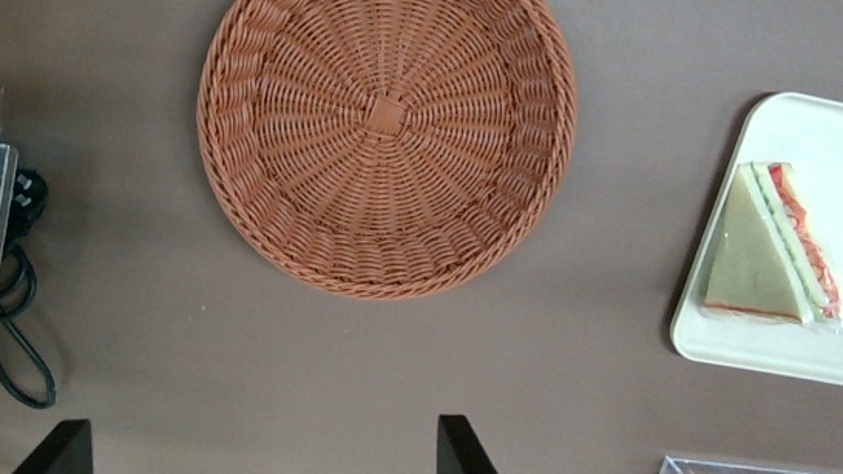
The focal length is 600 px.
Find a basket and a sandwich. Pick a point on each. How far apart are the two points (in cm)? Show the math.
Basket: pixel (388, 88), depth ≈ 50.2 cm
Sandwich: pixel (772, 272), depth ≈ 49.7 cm
Offset in the image plane ≈ 35.6 cm
Depth offset = 50.2 − 49.7 = 0.5 cm
Total distance = √(offset in the image plane² + depth offset²) = √(35.6² + 0.5²) = 35.6 cm
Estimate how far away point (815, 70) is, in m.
0.53
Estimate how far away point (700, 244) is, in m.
0.56
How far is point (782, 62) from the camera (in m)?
0.53
